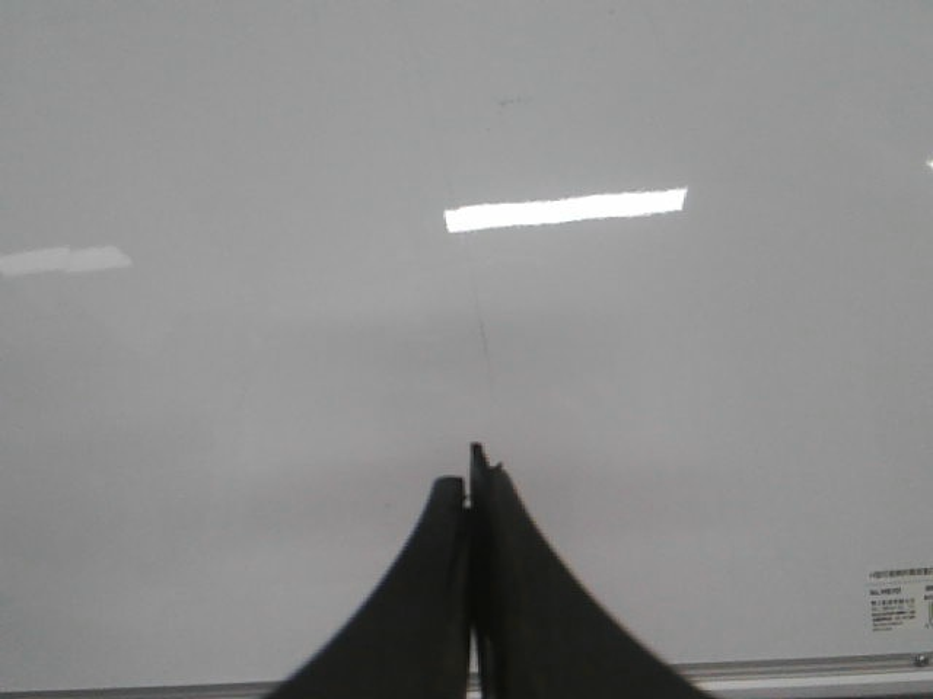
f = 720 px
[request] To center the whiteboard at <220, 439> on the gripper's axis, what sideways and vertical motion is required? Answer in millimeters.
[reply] In the end effector's frame, pointing the fingers straight at the whiteboard at <220, 439> calls for a shift of 110 mm to the left and 84 mm down.
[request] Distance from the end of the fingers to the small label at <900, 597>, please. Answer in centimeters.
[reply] Something like 27.4 cm.
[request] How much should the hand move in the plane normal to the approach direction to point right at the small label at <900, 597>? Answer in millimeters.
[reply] Move the gripper 181 mm to the right and 141 mm down.
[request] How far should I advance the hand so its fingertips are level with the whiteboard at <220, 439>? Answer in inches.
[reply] Roughly 7.2 in ahead of the tips.
